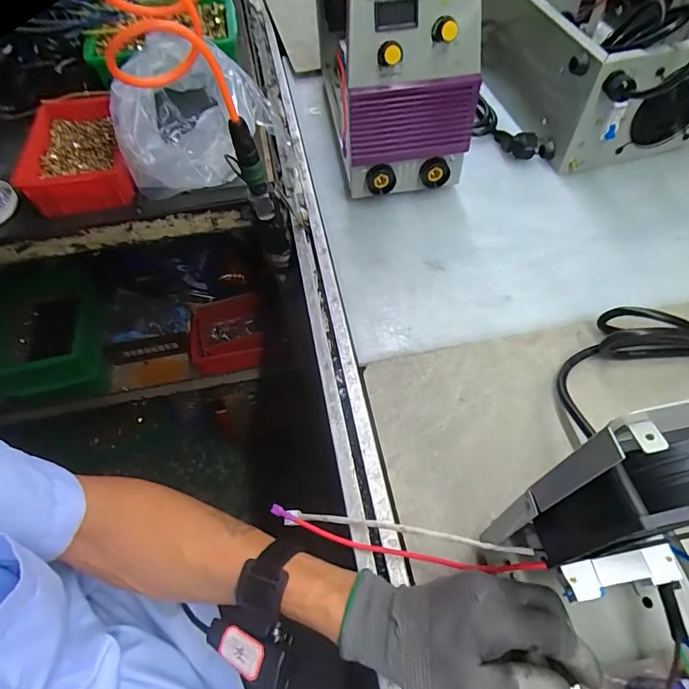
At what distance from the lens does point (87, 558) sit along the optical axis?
1.159 feet

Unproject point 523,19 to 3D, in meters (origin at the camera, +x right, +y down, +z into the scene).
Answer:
(0.331, -0.602, 0.833)

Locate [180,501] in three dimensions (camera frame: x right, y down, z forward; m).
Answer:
(-0.135, 0.130, 0.371)

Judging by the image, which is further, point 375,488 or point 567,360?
point 567,360

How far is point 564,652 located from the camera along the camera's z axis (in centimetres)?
27.6

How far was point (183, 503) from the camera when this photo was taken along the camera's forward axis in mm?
370

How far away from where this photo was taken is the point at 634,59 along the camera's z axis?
54.2 cm

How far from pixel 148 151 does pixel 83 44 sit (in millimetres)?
333

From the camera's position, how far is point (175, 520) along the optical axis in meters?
0.358

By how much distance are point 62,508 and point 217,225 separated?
0.417 meters

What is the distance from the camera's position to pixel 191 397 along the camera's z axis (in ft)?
3.917

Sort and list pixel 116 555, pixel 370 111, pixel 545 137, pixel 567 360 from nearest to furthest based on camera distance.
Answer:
pixel 116 555, pixel 567 360, pixel 370 111, pixel 545 137

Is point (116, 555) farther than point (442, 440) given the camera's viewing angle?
No

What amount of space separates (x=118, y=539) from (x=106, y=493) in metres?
0.039

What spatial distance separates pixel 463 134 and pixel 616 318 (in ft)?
0.939

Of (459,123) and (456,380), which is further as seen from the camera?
(459,123)

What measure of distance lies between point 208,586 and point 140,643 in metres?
0.104

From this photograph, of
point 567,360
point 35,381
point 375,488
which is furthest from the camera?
point 35,381

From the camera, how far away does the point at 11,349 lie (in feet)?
2.987

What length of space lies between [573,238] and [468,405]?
0.297 meters

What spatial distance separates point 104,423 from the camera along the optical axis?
126.4 cm

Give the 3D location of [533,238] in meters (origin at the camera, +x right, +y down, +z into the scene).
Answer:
(0.250, -0.141, 0.597)

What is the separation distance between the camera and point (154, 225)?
0.602 metres
